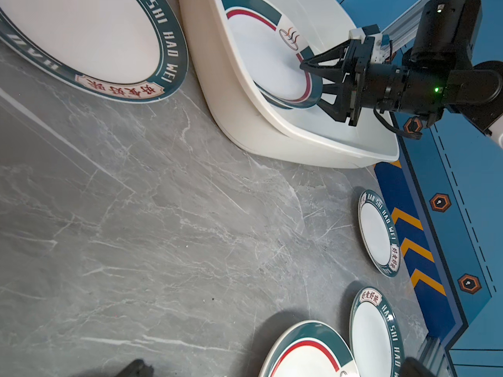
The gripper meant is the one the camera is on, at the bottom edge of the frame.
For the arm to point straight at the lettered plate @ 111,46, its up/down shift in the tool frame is 0.121 metres up.
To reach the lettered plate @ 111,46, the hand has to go left.
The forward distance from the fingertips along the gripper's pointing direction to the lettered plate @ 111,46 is 0.238 metres.
